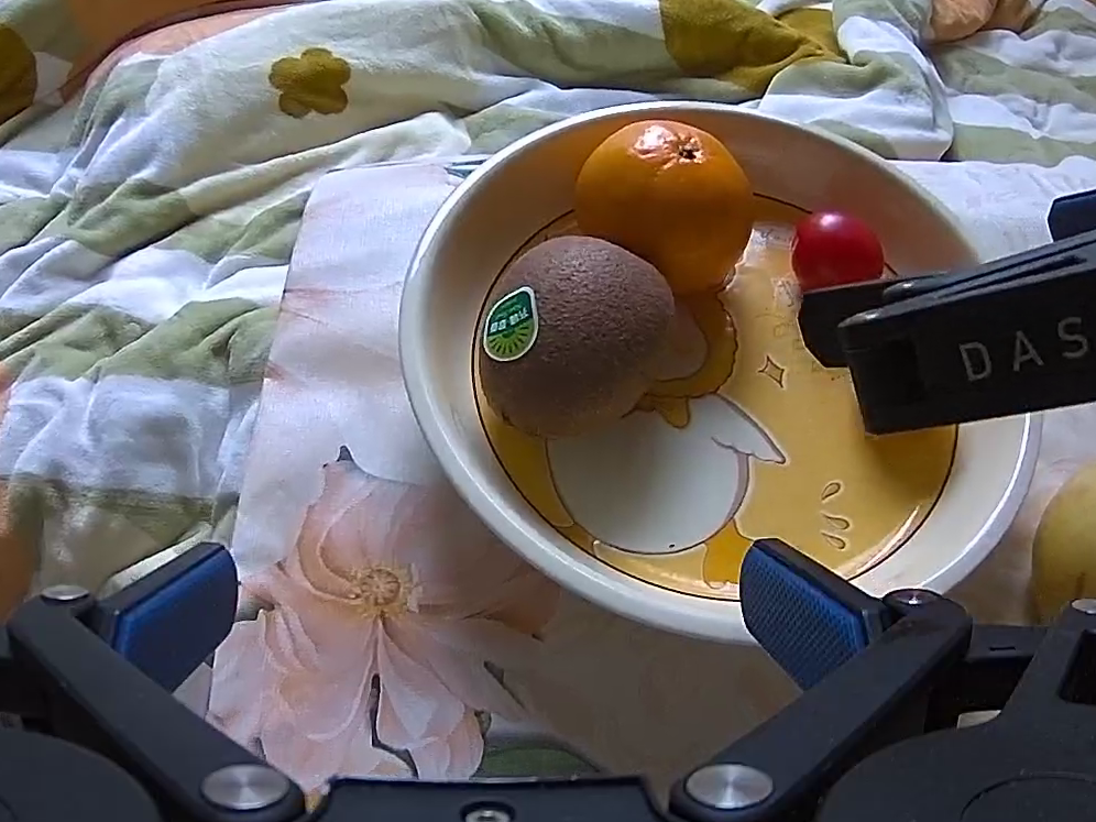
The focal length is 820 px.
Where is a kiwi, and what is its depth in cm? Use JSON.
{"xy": [574, 327], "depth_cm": 21.2}
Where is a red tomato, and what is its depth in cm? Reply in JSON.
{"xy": [837, 248], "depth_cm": 24.7}
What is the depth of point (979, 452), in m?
0.211
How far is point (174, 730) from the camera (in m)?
0.068
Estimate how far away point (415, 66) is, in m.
0.617
